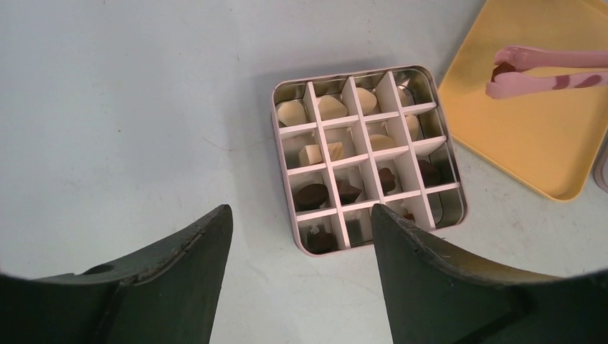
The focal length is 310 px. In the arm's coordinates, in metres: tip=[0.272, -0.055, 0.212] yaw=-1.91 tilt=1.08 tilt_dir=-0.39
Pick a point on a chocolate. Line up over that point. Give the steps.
Chocolate: at (311, 196)
Spot straight below the gripper: (287, 223)
Gap right in the image: about 0.025 m
Gap up in the image: about 0.027 m
Image right, in the arm's axes = (cos(yaw), sin(yaw)) = (cos(-1.91), sin(-1.91)) = (-0.333, -0.943)
Image up, in the arm's axes = (-sin(yaw), cos(yaw)) = (0.943, -0.333)
Move = gap right * image right + gap up * image up = 0.025 * (-0.333, -0.943) + 0.027 * (0.943, -0.333) = (0.017, -0.033) m
Goal = tip + move = (0.272, -0.055) + (0.017, -0.033) = (0.289, -0.088) m
Distance to move = sqrt(0.017^2 + (-0.033)^2) = 0.037 m
Already lined up (within 0.02 m)? 0.037 >= 0.02, so no
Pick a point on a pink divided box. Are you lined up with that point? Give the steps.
Pink divided box: at (322, 226)
Spot straight below the gripper: (287, 223)
Gap right in the image: about 0.038 m
Gap up in the image: about -0.005 m
Image right, in the arm's axes = (cos(yaw), sin(yaw)) = (cos(-1.91), sin(-1.91)) = (-0.333, -0.943)
Image up, in the arm's axes = (-sin(yaw), cos(yaw)) = (0.943, -0.333)
Move = gap right * image right + gap up * image up = 0.038 * (-0.333, -0.943) + (-0.005) * (0.943, -0.333) = (-0.017, -0.034) m
Goal = tip + move = (0.272, -0.055) + (-0.017, -0.034) = (0.255, -0.089) m
Distance to move = sqrt((-0.017)^2 + (-0.034)^2) = 0.038 m
Lined up (within 0.02 m)? 0.038 >= 0.02, so no
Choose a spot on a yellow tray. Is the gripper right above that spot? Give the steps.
Yellow tray: at (535, 132)
Spot straight below the gripper: (287, 223)
Gap right in the image: about 0.325 m
Gap up in the image: about 0.115 m
Image right, in the arm's axes = (cos(yaw), sin(yaw)) = (cos(-1.91), sin(-1.91)) = (-0.333, -0.943)
Image up, in the arm's axes = (-sin(yaw), cos(yaw)) = (0.943, -0.333)
Move = gap right * image right + gap up * image up = 0.325 * (-0.333, -0.943) + 0.115 * (0.943, -0.333) = (0.000, -0.345) m
Goal = tip + move = (0.272, -0.055) + (0.000, -0.345) = (0.272, -0.400) m
Distance to move = sqrt(0.000^2 + (-0.345)^2) = 0.345 m
Lined up (within 0.02 m)? 0.345 >= 0.02, so no
